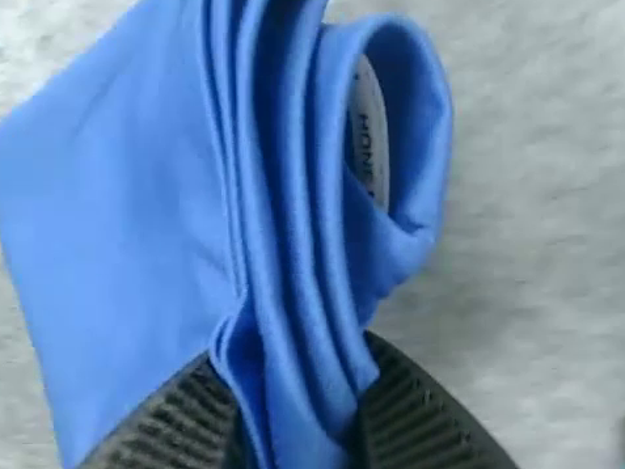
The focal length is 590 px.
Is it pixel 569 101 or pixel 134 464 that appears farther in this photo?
pixel 569 101

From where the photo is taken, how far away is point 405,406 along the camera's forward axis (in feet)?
0.34

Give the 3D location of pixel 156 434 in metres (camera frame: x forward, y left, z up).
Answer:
(0.094, 0.025, -0.032)

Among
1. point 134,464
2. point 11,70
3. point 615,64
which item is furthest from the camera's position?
point 11,70

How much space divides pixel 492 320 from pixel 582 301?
31mm

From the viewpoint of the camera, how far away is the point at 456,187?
0.669ft

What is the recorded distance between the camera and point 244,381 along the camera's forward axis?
0.356ft

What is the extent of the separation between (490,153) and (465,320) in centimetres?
5.8

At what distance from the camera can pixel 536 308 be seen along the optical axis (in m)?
0.20

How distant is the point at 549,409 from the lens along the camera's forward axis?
20.4 centimetres

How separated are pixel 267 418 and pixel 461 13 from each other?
153mm

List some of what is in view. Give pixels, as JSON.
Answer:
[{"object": "blue shirt", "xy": [125, 211]}]

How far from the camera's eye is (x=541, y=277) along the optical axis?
202mm

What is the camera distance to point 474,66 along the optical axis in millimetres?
201

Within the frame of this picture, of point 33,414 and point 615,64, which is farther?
point 33,414

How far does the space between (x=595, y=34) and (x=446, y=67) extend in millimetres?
49

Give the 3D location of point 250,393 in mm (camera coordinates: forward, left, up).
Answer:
(108, 11, -29)

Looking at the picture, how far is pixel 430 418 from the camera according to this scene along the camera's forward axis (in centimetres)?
9.9
